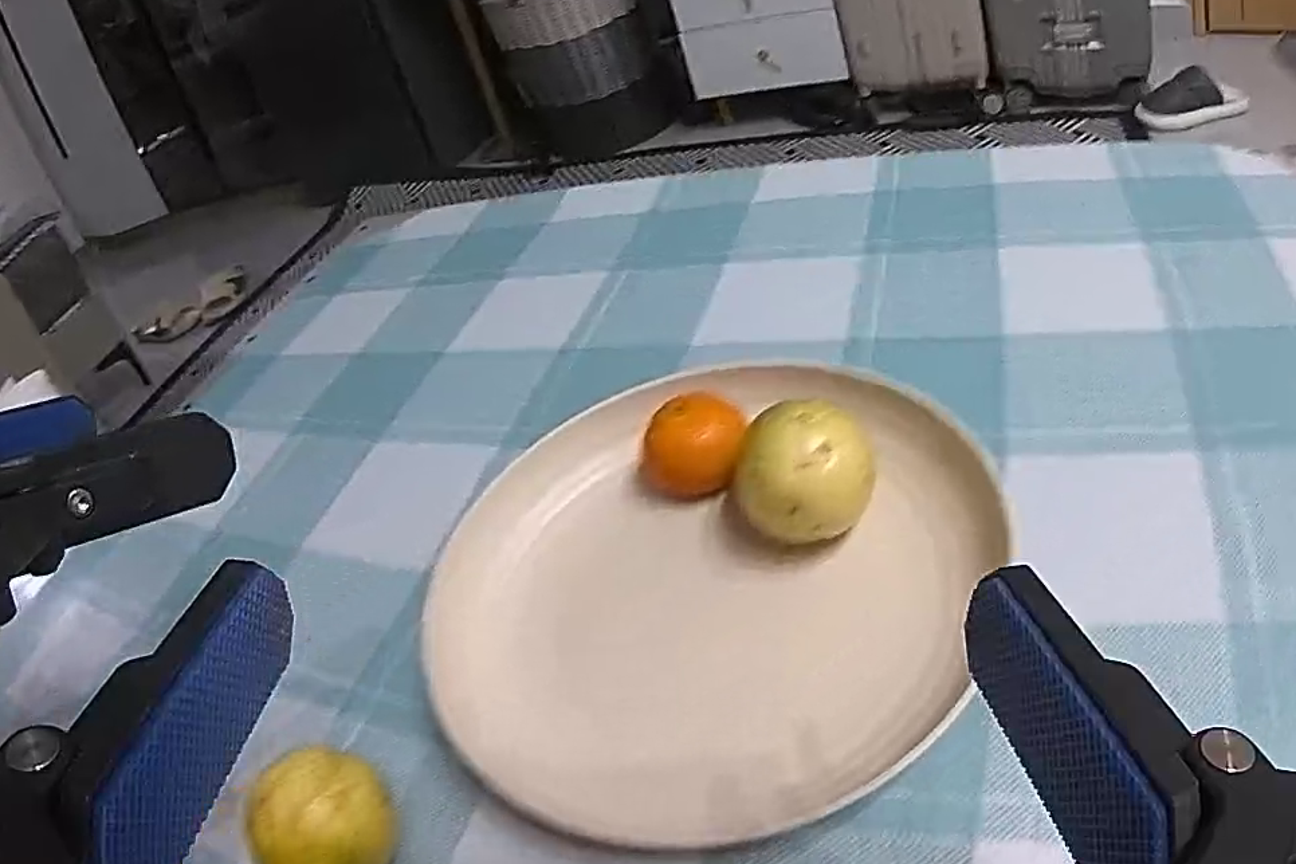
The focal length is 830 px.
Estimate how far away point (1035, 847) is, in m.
0.169
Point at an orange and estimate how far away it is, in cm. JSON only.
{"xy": [691, 439], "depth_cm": 29.7}
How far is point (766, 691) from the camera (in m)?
0.235
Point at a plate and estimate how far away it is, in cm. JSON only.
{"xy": [654, 675], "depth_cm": 25.2}
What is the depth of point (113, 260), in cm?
273.1
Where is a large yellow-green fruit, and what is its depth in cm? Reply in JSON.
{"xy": [802, 487], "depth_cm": 25.1}
